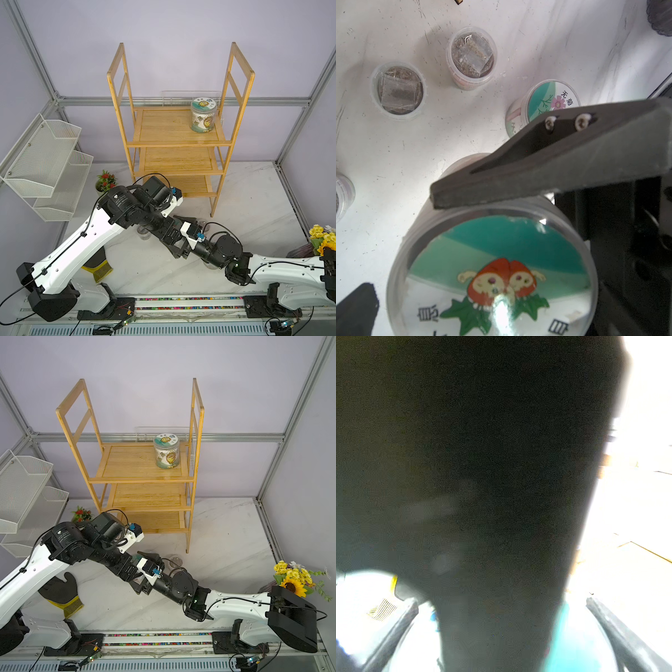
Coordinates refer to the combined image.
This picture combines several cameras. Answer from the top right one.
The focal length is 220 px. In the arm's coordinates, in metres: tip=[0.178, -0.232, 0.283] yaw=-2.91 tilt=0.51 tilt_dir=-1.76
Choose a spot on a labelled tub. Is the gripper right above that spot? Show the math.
Labelled tub: pixel (545, 103)
Going straight down, the gripper lands at: (487, 295)
Offset right in the picture: about 0.119 m
Offset up in the picture: about 0.132 m
Picture right, in the arm's axes = (cos(yaw), sin(yaw)) = (cos(-2.91), sin(-2.91)) = (-0.973, -0.230)
Picture up, in the arm's axes = (-sin(yaw), cos(yaw)) = (0.230, -0.973)
Move = offset right * picture right + offset up * picture up = 0.119 * (-0.973, -0.230) + 0.132 * (0.230, -0.973) = (-0.085, -0.156) m
Goal = tip + move = (0.178, -0.232) + (-0.085, -0.156) = (0.093, -0.388) m
Distance to move = sqrt((-0.085)^2 + (-0.156)^2) = 0.178 m
Lined up (within 0.02 m)? 0.178 >= 0.02, so no
